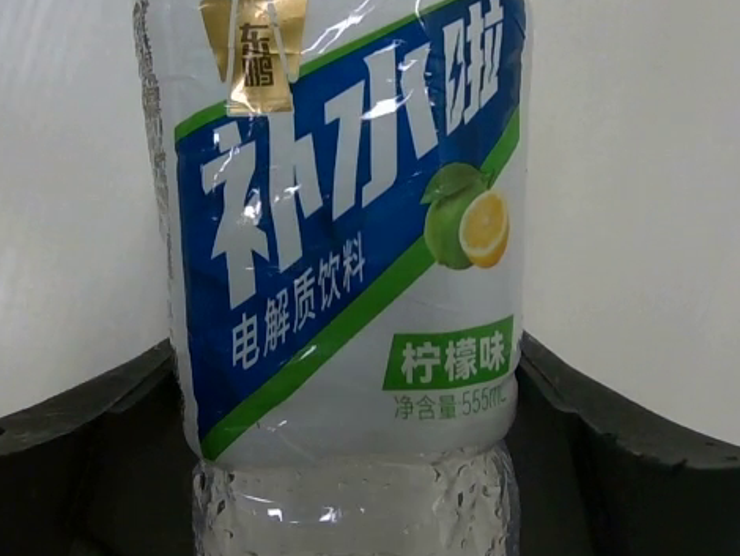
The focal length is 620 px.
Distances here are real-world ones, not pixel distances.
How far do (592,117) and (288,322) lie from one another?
15.4 cm

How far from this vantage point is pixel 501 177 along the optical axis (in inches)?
3.83

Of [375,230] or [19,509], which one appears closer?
[19,509]

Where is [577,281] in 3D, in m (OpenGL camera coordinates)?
(0.072, -0.001, -0.215)

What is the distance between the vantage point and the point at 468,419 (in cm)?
10.3

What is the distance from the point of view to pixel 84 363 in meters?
0.199

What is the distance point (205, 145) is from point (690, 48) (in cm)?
18.9

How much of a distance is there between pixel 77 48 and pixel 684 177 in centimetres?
20.5

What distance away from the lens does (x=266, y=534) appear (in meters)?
0.109

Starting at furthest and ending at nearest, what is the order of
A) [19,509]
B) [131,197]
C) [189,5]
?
[131,197], [189,5], [19,509]

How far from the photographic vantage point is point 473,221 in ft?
0.314

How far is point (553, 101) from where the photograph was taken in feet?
0.669

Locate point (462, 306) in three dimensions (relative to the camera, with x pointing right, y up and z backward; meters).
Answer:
(0.015, -0.004, -0.098)

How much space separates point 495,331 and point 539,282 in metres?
0.118

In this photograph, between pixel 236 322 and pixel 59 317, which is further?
pixel 59 317

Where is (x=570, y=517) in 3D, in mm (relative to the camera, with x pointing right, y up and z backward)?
(27, -32, -83)

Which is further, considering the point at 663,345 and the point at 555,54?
the point at 663,345

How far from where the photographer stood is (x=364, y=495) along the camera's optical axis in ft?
0.349

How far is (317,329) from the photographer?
0.316 feet

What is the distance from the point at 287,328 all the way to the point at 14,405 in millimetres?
147

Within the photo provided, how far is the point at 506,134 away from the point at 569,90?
0.405 ft

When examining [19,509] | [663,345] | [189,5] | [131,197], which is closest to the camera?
[19,509]

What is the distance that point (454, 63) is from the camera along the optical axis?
3.51 inches
